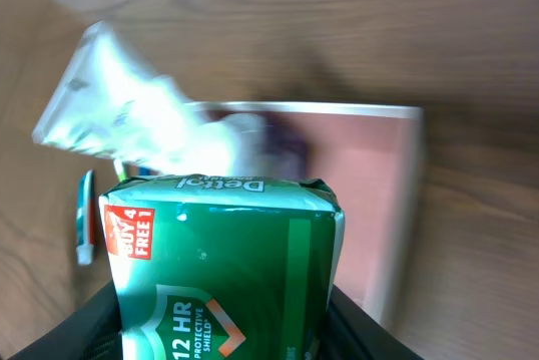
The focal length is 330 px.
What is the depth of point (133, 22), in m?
0.564
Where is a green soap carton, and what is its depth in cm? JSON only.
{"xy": [223, 243], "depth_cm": 6.6}
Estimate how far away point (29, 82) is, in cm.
75.5
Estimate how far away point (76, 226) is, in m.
0.468
